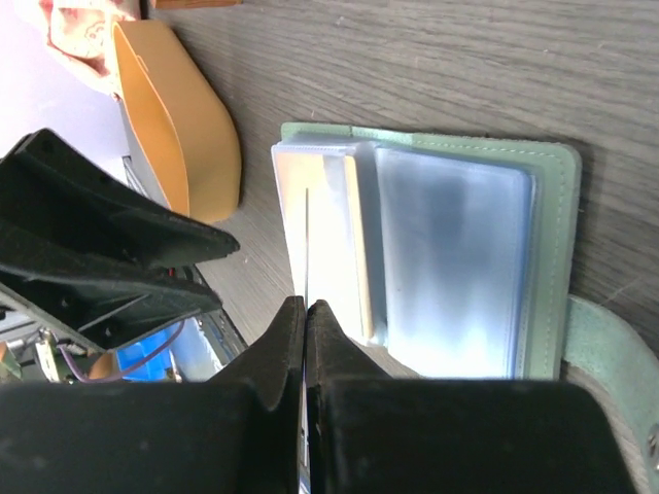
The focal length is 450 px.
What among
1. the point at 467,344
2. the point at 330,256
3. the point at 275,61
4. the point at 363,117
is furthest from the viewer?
the point at 275,61

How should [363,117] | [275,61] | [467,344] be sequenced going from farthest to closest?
[275,61]
[363,117]
[467,344]

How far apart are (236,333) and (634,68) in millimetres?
433

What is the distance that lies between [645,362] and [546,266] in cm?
3.3

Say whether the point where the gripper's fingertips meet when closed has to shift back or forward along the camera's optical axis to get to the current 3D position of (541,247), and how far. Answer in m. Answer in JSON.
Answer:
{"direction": "back", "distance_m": 0.022}

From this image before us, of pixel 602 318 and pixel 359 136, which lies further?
pixel 359 136

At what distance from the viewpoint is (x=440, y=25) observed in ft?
0.46

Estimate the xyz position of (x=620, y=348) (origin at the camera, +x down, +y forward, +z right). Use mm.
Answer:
(27, 118, 76)

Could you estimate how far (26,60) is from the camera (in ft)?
2.27

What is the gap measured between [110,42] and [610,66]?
45.7 centimetres

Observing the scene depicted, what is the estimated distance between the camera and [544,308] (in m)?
0.13

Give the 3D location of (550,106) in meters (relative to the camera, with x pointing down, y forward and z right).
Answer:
(-0.037, 0.118, 0.058)

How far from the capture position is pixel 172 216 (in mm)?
240

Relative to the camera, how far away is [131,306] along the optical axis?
9.15 inches

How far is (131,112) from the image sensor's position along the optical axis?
0.41 meters

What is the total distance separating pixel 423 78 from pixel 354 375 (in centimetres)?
11.0

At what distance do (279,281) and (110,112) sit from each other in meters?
0.66

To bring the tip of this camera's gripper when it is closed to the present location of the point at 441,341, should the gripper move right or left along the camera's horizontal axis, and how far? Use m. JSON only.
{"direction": "right", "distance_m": 0.051}

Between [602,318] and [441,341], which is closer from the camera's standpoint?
[602,318]

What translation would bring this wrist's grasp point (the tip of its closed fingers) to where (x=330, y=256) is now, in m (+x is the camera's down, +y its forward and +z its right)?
(-0.015, 0.065, 0.008)

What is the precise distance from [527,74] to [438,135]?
3.6 cm

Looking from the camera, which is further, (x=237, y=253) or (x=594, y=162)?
(x=237, y=253)

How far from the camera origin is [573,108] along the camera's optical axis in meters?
0.11

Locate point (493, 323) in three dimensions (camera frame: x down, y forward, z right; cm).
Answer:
(2.5, 14.7, 5.4)

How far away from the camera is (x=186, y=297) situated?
0.728 feet

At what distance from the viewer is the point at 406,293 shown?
18.3cm

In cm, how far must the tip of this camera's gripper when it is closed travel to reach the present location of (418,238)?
5.0
